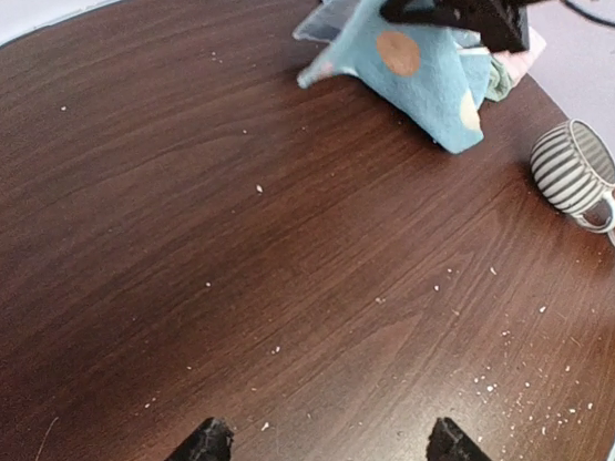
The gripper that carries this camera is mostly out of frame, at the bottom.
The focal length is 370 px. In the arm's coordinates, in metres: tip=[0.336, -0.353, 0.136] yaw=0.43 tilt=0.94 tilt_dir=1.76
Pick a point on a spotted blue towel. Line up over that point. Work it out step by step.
Spotted blue towel: at (417, 65)
Spot straight below the gripper: (261, 428)
Offset right in the picture ~ 0.095 m
Offset up in the picture ~ 0.267 m
Picture right, in the arm's axes = (cos(yaw), sin(yaw)) = (cos(0.43), sin(0.43)) = (0.909, 0.417)
Picture up, in the arm's axes = (-sin(yaw), cos(yaw)) = (-0.417, 0.909)
Move = offset right * picture right + offset up * picture up = 0.095 * (0.909, 0.417) + 0.267 * (-0.417, 0.909) = (-0.025, 0.282) m
New position = tip + move = (0.336, -0.353) + (-0.025, 0.282) = (0.311, -0.071) m
Distance to move = sqrt((-0.025)**2 + 0.282**2) = 0.283 m
Lined up before moving (within 0.02 m)? 0.283 >= 0.02, so no
